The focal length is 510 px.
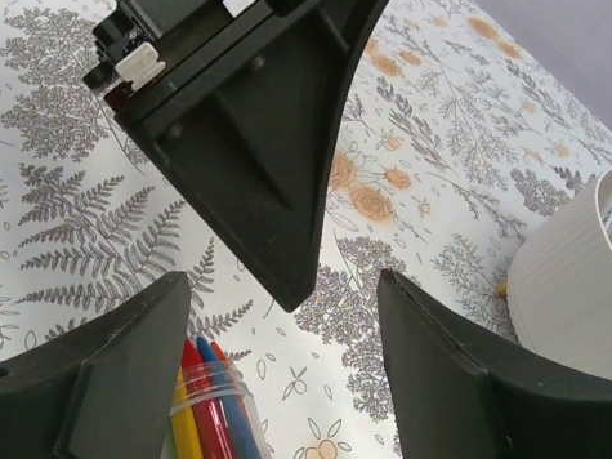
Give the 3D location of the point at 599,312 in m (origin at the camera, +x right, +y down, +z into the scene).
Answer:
(0.141, 0.040, 0.248)

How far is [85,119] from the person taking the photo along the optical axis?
0.983ft

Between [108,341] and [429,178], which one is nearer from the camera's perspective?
[108,341]

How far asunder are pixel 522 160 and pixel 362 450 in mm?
308

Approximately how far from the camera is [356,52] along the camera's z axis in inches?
5.58

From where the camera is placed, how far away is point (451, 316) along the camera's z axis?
10.7cm

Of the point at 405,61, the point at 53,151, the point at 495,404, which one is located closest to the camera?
the point at 495,404

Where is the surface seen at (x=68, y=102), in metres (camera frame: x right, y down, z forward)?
(-0.146, -0.078, 0.303)

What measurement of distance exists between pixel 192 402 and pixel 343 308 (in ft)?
0.39

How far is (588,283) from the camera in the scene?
0.830 ft

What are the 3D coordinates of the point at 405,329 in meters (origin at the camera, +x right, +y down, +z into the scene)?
(0.022, 0.022, 0.114)

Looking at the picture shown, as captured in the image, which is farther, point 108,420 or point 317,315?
point 317,315

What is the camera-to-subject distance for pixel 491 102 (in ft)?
1.60

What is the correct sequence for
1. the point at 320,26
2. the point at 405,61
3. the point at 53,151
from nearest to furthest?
the point at 320,26, the point at 53,151, the point at 405,61

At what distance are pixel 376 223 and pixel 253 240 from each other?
192 millimetres

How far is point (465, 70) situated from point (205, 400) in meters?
0.43

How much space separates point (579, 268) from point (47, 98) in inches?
12.35

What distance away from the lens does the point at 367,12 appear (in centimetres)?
13.9

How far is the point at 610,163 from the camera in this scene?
501mm

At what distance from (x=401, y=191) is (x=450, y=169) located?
0.06 m

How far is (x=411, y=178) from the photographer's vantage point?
376 mm

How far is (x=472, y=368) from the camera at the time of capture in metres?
0.08

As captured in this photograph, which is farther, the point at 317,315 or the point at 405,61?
the point at 405,61
